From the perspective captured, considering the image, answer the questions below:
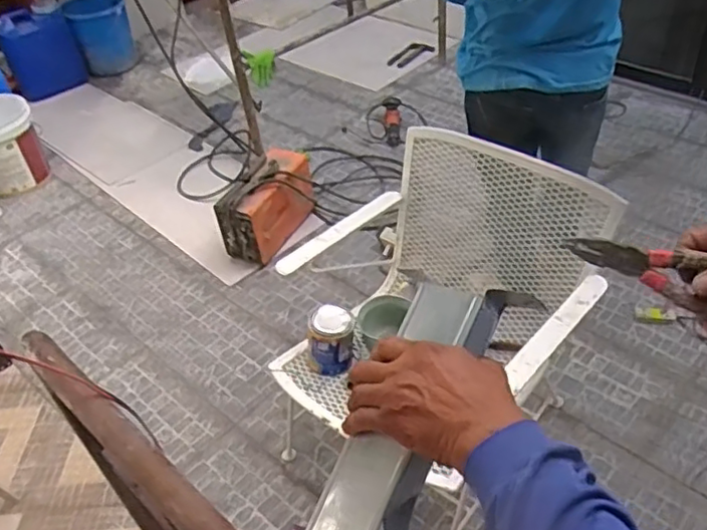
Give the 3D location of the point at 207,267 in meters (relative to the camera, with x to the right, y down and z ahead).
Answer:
(-0.574, 0.010, 2.562)

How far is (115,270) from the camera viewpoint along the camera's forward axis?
8.700ft

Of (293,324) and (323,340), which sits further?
(293,324)

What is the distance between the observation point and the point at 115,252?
9.042 feet

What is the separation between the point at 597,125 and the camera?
163.7 centimetres

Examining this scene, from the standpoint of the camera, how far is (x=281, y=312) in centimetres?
227.9

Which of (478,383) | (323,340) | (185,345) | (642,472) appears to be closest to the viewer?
(478,383)

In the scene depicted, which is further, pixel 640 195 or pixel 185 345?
pixel 640 195

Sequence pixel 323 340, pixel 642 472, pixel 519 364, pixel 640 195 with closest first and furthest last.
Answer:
pixel 519 364 → pixel 323 340 → pixel 642 472 → pixel 640 195

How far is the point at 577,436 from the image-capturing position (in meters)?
1.735

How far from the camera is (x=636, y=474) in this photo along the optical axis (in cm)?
167.3

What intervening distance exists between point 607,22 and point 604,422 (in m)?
1.067

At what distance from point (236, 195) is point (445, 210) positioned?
0.960 metres

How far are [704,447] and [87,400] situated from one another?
153.9 centimetres

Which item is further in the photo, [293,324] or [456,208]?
[293,324]

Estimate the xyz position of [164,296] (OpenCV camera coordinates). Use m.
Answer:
(-0.716, 0.120, 2.473)

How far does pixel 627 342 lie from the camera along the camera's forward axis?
6.586 ft

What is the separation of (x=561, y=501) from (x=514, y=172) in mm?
1175

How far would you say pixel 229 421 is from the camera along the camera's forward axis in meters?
1.947

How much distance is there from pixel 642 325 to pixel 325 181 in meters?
1.492

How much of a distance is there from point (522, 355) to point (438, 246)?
20.94 inches

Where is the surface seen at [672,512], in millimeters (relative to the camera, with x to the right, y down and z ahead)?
(812, 631, 1598)

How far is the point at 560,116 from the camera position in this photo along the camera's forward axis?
154.6cm
